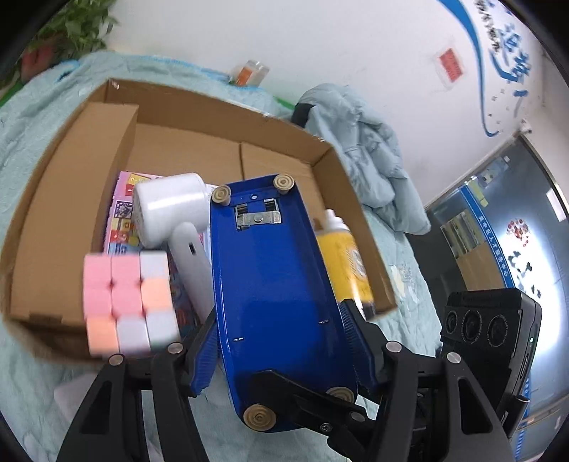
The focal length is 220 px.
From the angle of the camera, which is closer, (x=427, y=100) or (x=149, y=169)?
(x=149, y=169)

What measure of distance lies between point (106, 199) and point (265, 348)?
0.186 metres

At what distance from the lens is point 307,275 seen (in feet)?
0.389

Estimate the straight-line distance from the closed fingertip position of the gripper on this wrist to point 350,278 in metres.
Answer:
0.123

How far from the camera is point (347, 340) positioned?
3.89 inches

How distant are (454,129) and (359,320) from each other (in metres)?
1.728

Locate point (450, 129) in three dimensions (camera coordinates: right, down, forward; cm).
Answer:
(114.7, -80.8, 101.9)

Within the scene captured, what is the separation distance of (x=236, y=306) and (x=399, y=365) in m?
0.083

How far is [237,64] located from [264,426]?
2.821ft

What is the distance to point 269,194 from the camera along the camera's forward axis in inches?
5.52

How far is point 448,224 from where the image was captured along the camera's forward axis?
1936mm

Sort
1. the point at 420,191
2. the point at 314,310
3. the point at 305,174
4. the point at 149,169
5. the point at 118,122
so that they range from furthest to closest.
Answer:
1. the point at 420,191
2. the point at 305,174
3. the point at 149,169
4. the point at 118,122
5. the point at 314,310

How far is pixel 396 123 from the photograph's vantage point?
37.23 inches

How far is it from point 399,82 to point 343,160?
76.4 cm

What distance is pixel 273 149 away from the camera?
40.0cm

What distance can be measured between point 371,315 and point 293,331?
158 mm

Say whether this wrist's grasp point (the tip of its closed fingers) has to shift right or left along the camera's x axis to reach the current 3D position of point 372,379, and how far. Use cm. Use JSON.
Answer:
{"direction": "right", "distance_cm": 3.1}

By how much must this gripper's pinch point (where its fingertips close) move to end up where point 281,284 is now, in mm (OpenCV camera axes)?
(-1, -14, -14)

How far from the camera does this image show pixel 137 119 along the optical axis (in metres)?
0.251

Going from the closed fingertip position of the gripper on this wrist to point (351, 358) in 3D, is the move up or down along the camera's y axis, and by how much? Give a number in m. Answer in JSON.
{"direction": "down", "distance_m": 0.021}

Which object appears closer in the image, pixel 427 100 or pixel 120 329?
pixel 120 329

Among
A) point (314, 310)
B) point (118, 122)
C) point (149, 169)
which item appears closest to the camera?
point (314, 310)

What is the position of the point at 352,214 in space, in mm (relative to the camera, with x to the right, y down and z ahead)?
(120, -56, 370)

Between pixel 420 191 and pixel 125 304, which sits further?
pixel 420 191

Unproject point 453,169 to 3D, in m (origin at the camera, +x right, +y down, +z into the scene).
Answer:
(1.591, -0.720, 1.501)

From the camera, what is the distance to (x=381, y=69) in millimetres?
639

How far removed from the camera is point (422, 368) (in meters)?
0.061
